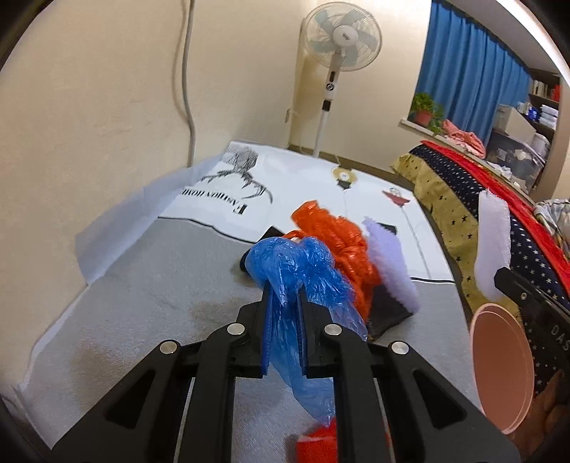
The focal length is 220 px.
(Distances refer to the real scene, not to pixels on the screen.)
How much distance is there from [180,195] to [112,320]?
0.23m

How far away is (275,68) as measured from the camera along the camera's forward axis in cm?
64.9

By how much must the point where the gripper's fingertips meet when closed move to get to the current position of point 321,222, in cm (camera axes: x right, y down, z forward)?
(3.5, -4.4, 8.0)

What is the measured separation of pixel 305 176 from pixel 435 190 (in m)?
0.58

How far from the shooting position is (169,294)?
0.645 feet

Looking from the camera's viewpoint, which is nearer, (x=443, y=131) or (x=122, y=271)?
(x=122, y=271)

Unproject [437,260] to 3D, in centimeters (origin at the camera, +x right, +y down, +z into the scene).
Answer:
(25.7, 4.7, 30.5)

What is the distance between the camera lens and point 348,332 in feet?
0.25

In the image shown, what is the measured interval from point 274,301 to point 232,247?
6.81 inches

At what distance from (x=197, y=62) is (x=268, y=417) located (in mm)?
451

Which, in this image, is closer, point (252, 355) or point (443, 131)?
point (252, 355)

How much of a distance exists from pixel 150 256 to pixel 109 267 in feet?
0.19

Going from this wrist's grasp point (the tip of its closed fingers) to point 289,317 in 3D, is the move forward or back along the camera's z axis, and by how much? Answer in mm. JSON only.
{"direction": "back", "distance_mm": 25}

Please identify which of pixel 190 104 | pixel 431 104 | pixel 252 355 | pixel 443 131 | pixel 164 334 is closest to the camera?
pixel 252 355

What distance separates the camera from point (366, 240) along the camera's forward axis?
0.23m

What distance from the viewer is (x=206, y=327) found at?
0.594ft

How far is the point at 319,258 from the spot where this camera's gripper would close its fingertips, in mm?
29

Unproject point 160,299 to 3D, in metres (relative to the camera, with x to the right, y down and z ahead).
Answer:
(-0.126, 0.068, 0.190)

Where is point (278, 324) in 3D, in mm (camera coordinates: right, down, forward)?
(-3, 47, 106)

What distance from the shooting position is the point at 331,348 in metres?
0.07

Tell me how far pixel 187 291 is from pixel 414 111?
1931 millimetres

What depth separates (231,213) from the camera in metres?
0.32

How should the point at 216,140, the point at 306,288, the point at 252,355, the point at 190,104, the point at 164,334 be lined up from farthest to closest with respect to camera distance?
the point at 216,140 → the point at 190,104 → the point at 164,334 → the point at 306,288 → the point at 252,355

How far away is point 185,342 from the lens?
0.537 feet

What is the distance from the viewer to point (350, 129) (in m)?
1.35

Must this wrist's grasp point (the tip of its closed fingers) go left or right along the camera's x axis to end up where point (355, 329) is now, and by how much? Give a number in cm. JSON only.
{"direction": "right", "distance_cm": 4.3}

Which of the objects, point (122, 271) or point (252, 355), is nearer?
point (252, 355)
